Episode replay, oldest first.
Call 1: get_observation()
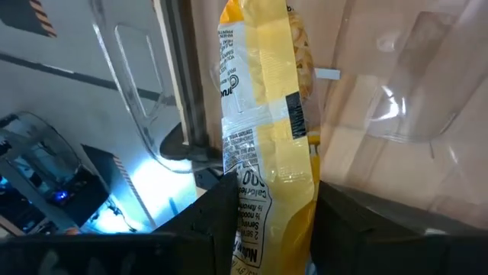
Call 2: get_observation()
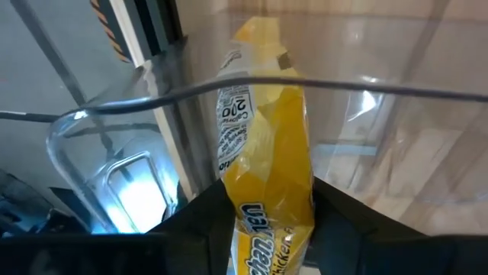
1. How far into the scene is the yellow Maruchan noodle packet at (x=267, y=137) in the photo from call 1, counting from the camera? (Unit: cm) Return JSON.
{"answer_cm": 8.7}
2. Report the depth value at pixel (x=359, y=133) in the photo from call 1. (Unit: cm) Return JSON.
{"answer_cm": 24.4}
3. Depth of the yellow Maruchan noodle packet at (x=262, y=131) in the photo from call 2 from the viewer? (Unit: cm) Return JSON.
{"answer_cm": 7.9}
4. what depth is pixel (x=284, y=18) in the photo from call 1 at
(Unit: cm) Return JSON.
{"answer_cm": 9.0}
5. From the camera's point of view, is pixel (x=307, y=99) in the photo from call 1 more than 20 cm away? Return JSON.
{"answer": false}
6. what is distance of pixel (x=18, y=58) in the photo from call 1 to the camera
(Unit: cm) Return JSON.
{"answer_cm": 208.0}
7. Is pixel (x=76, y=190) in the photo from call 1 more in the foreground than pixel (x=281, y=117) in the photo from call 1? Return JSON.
{"answer": false}
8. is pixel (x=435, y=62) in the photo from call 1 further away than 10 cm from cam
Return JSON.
{"answer": true}
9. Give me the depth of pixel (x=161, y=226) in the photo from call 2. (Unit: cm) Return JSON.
{"answer_cm": 6.2}
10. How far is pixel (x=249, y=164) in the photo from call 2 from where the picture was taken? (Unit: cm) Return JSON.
{"answer_cm": 7.8}
